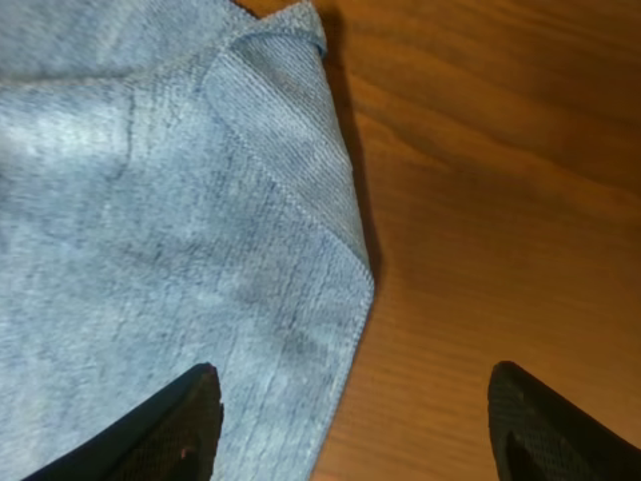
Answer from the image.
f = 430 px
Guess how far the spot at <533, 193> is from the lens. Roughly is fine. Around 8 inches.
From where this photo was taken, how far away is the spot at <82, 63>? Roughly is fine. 8 inches, roughly.
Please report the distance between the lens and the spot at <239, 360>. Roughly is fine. Around 8 inches.
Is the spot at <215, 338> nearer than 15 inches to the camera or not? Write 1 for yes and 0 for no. 1
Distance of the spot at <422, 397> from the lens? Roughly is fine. Approximately 8 inches.
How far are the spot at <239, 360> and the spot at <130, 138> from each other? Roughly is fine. Estimated: 4 inches.
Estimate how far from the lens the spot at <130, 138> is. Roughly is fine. The spot at <130, 138> sits about 8 inches away.
